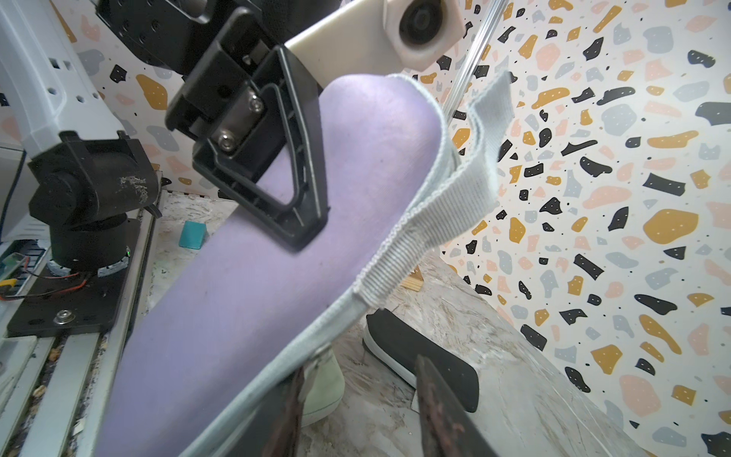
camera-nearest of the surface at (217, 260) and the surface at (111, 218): surface at (217, 260)
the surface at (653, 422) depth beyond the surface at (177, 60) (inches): 11.3
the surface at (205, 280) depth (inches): 4.3
